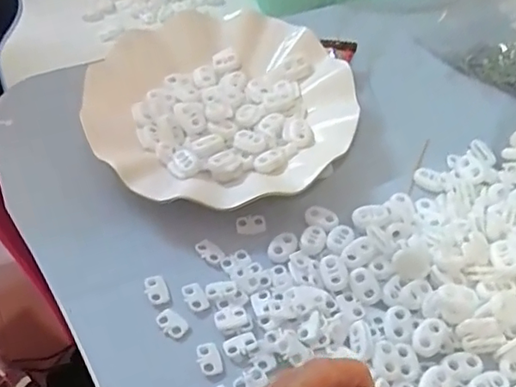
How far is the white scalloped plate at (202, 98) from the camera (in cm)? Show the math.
Endpoints: (79, 110), (360, 110)
Real size ≈ 19.7 cm
Size in pixels = 360 - 79 = 281 px
Focal length ≈ 560 px
Distance = focal length * real size / size in pixels = 560 * 19.7 / 281 = 39.3 cm
